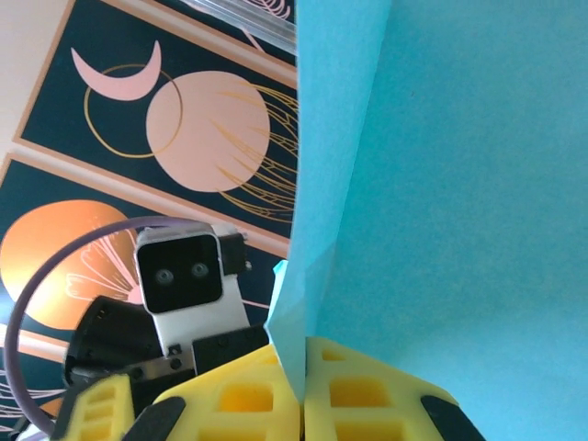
(1) Range to the point at [288, 224]? No need to be exact.
Solution: 794 mm or so.
(2) If I'm looking through this camera, how far away is the point at [252, 88]? No need to be exact.
Solution: Approximately 771 mm.
(3) Check which of the point at [368, 390] and the point at [218, 176] is farther from the camera.
Solution: The farther one is the point at [218, 176].
(4) With the point at [186, 323] as zero, what's the depth of the point at [171, 55]? No need to be exact.
Solution: About 535 mm further away.
(5) Tell me the distance from the viewpoint to the point at [15, 52]. No need to be exact.
Solution: Approximately 685 mm.
(6) Could you tell me how far apart the point at [252, 88] and the point at [15, 52] really are? No need to be exact.
Solution: That's roughly 452 mm.
(7) How far are the point at [171, 55] and the point at [186, 323] from each other? No need to be exact.
Solution: I'd say 695 mm.
